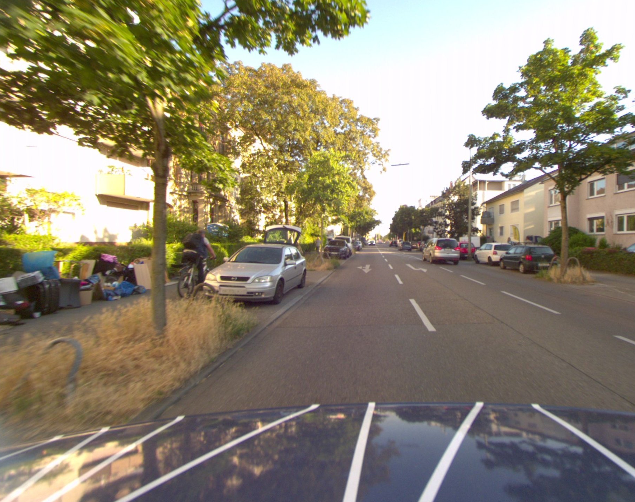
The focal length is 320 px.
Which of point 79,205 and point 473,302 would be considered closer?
point 473,302

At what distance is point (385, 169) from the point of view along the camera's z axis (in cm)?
2762

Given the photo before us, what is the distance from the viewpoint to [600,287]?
9.80 m

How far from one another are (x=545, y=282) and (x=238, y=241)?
14.6m

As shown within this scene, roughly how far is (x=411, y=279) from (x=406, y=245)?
3370cm

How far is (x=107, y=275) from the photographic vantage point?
8.99m

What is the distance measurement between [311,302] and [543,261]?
11449 mm

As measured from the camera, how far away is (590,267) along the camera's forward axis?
14211 millimetres

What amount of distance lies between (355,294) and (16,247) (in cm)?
876

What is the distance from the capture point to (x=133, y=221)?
21.6m

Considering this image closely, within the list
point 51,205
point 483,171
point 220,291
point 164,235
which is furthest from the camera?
point 164,235

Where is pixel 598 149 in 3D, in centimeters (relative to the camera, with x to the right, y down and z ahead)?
(838, -302, 809)

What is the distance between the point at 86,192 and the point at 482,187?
55160 millimetres

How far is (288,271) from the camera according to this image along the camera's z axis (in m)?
8.78

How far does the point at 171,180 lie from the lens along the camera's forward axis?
2468cm

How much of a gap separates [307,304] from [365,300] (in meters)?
1.57

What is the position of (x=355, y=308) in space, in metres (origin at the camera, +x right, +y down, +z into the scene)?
(1.01, 1.41, 7.81)

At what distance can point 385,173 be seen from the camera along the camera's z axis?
27.8 metres

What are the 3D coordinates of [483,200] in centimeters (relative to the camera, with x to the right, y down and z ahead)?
(2962, -900, 5186)

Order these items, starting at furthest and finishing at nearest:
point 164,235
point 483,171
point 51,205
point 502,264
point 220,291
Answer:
point 164,235, point 502,264, point 483,171, point 51,205, point 220,291

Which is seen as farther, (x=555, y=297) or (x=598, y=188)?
(x=598, y=188)

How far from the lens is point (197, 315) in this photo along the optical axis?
19.4 ft

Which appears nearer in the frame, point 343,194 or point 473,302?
point 473,302
